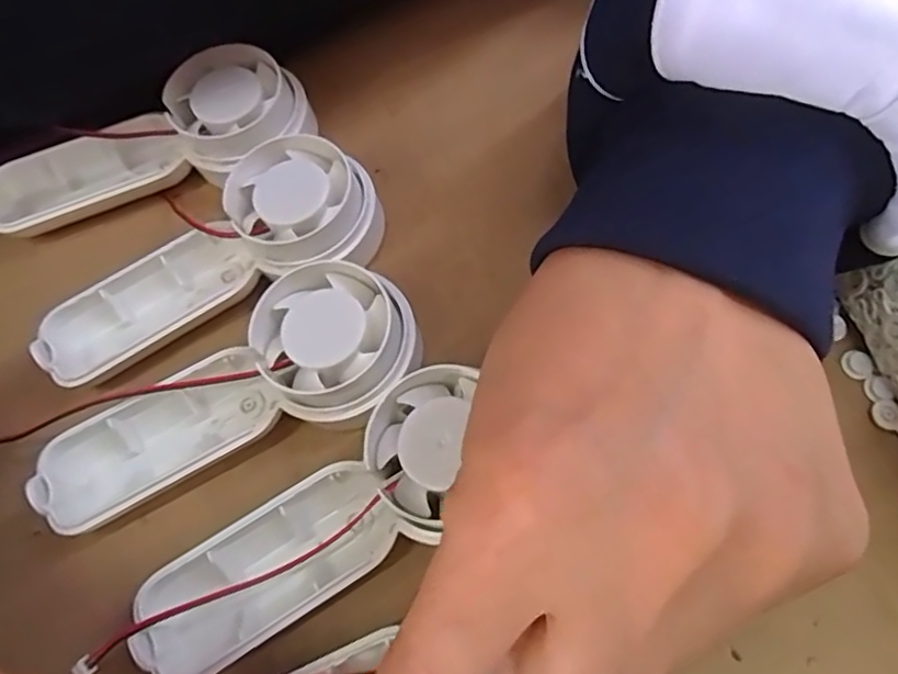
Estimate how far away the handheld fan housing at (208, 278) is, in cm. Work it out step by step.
Endpoints: (29, 348), (375, 194)
True size ≈ 12.3 cm
Size in pixels = sqrt((375 - 29)^2 + (348 - 194)^2) = 379 px
Focal length ≈ 640 px
Depth = focal length * true size / size in pixels = 640 * 12.3 / 379 = 20.8 cm
